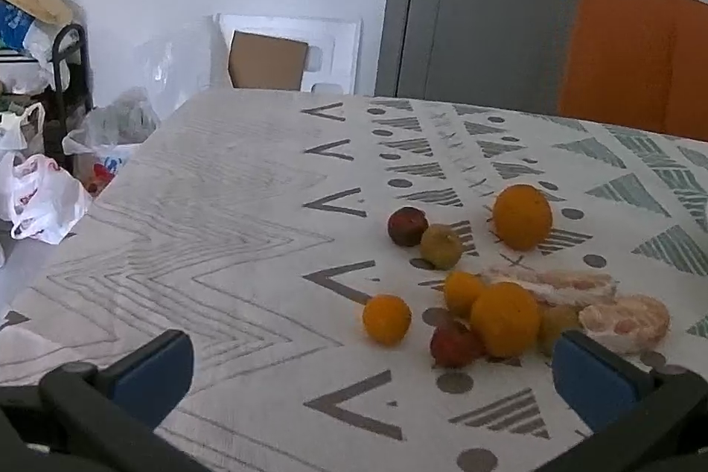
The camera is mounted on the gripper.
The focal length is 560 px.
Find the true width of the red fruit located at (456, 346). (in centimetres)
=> ~2.5 cm
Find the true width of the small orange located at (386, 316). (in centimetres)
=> ~2.5 cm
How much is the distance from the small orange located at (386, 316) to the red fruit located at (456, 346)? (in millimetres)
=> ~39 mm
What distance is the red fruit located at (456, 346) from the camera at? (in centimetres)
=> ~26.7 cm
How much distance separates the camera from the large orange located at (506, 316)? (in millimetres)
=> ~271 mm
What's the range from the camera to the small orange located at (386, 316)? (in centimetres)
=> ~27.8 cm
